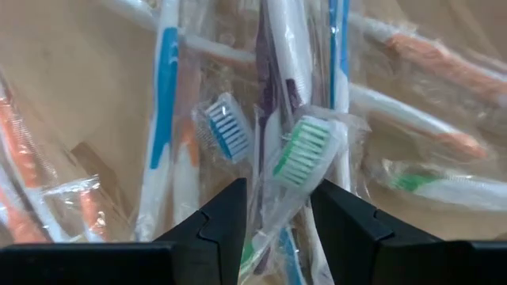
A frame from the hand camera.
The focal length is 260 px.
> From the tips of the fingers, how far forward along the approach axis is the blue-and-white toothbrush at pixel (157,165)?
Around 1.2 centimeters to go.
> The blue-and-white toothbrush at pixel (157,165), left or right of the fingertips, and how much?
5.8 centimeters to the left, roughly.
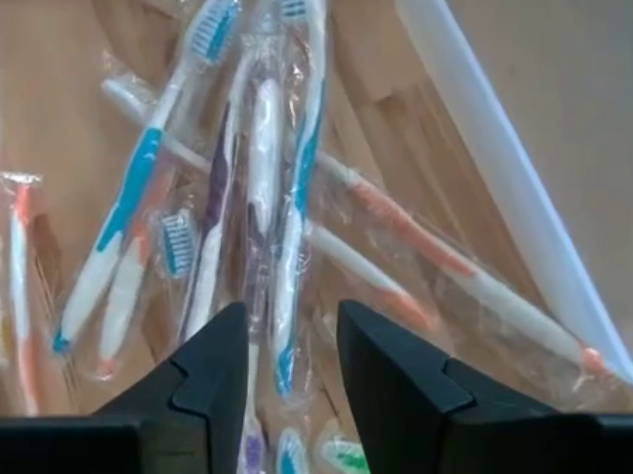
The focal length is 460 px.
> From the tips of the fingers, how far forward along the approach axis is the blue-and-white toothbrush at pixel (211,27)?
Around 10.6 centimeters to go.
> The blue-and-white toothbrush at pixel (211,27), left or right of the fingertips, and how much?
2.9 centimeters to the left, roughly.
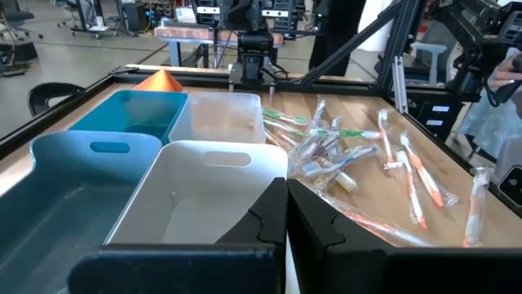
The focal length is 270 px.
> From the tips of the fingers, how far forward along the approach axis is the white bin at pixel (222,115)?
Around 40.9 centimeters to go.
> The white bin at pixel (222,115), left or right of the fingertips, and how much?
9.0 centimeters to the left, roughly.
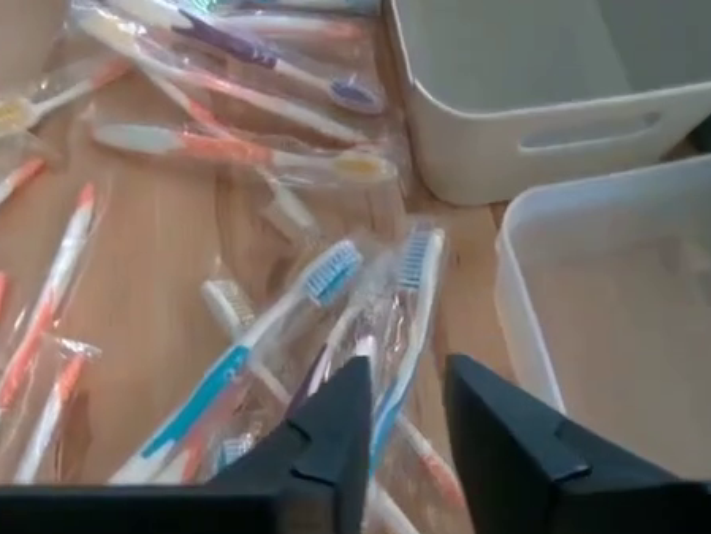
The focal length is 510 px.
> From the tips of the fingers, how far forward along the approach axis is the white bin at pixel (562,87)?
Around 20.5 centimeters to go.
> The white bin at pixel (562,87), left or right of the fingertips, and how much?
9.7 centimeters to the right, roughly.
